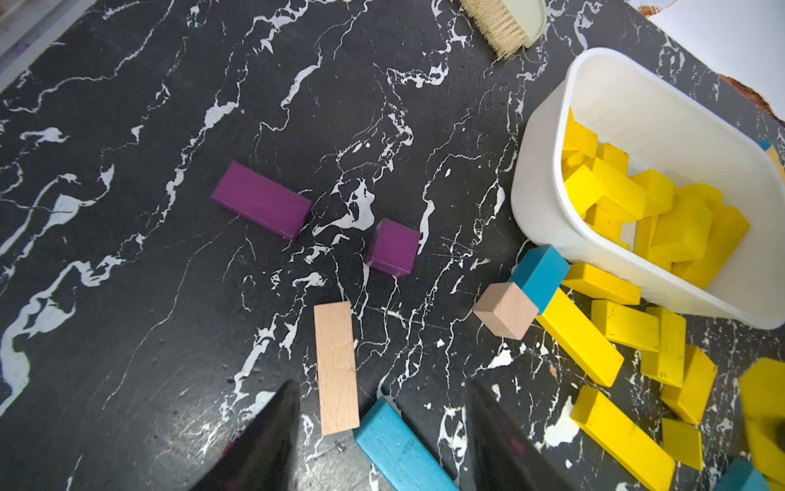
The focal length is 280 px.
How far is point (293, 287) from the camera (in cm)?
19.5
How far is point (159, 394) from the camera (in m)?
0.166
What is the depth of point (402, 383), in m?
0.201
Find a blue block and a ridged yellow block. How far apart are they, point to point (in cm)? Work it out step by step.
Blue block: at (541, 271), depth ~ 21.7 cm
Ridged yellow block: at (685, 399), depth ~ 24.1 cm
Difference in the image plane ~ 17.8 cm
Depth difference = 24.1 - 21.7 = 2.4 cm
Distance = sqrt(difference in the image plane**2 + depth difference**2) = sqrt(17.8**2 + 2.4**2) = 18.0 cm
